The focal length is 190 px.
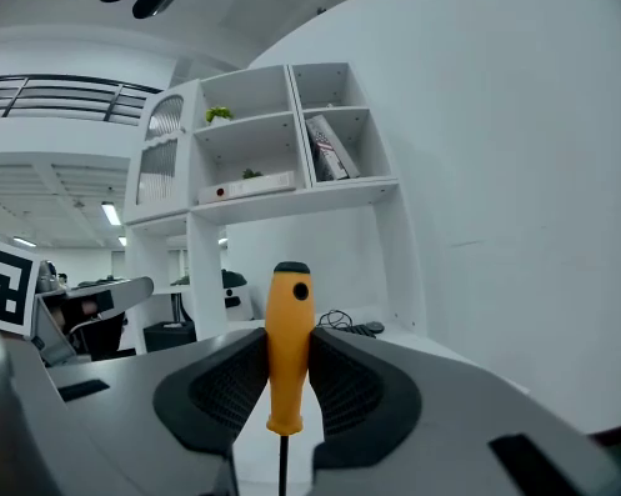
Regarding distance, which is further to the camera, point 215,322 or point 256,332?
point 215,322

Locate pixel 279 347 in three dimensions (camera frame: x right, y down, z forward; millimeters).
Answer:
(-17, 57, 99)

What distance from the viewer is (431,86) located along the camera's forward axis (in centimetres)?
58.8

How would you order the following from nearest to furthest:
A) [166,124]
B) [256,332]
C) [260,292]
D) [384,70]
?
[256,332] → [166,124] → [384,70] → [260,292]

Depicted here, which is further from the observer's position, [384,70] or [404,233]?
[384,70]

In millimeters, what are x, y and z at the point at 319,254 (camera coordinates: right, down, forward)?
(50, 37, 1081)

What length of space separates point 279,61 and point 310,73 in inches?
46.96

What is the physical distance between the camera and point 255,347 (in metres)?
0.091

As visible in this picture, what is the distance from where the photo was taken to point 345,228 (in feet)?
3.149

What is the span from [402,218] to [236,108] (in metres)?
0.887

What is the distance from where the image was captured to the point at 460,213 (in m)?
0.598

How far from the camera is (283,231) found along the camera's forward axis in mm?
1276

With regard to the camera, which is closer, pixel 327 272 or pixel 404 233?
pixel 404 233

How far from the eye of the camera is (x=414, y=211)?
0.730 meters

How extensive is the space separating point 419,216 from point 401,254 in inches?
9.13

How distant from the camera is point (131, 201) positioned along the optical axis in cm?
48.9

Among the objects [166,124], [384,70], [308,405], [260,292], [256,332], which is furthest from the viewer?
[260,292]

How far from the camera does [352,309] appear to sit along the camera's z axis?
746 millimetres

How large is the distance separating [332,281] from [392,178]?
63.5 centimetres

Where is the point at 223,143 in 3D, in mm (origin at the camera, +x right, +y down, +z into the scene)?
(-338, -410, 626)

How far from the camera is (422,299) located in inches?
20.66

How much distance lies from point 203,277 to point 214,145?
0.513 meters

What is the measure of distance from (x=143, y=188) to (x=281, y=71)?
28.57 inches
